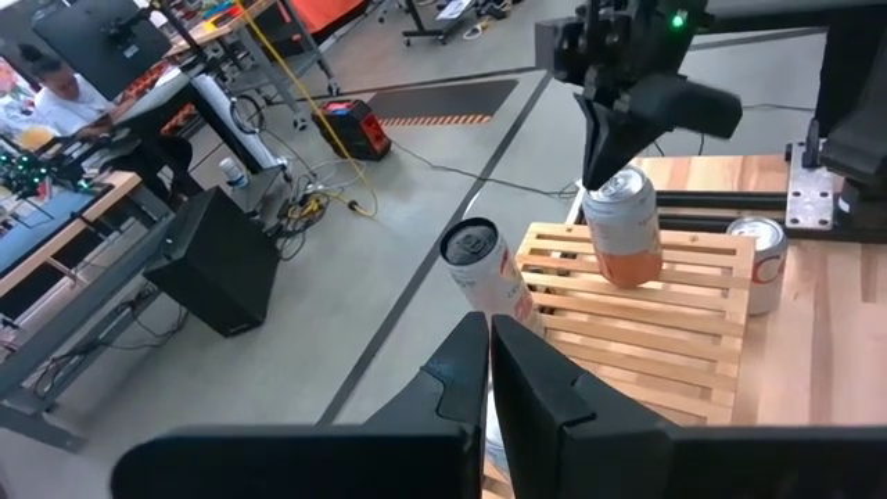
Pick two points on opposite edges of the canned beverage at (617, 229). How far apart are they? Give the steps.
True span ≈ 6.2 cm
Edges: (592, 237), (657, 218)
Span in pixels = sqrt((657 - 592)^2 + (237 - 218)^2) = 68 px
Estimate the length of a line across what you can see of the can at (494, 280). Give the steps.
True span ≈ 5.3 cm
Edges: (464, 296), (518, 269)
Span in pixels = sqrt((518 - 464)^2 + (296 - 269)^2) = 60 px
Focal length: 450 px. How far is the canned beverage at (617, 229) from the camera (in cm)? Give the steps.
Distance from the camera = focal length * true span / span in pixels = 450 * 6.2 / 68 = 41.0 cm
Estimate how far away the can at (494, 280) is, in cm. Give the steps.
Distance from the camera = focal length * true span / span in pixels = 450 * 5.3 / 60 = 39.8 cm
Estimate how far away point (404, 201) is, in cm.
266.1
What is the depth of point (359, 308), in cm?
218.5
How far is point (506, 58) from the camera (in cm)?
339.4
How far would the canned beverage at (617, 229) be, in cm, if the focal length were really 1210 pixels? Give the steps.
Distance from the camera = focal length * true span / span in pixels = 1210 * 6.2 / 68 = 110.3 cm
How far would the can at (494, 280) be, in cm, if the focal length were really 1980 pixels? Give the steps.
Distance from the camera = focal length * true span / span in pixels = 1980 * 5.3 / 60 = 174.9 cm
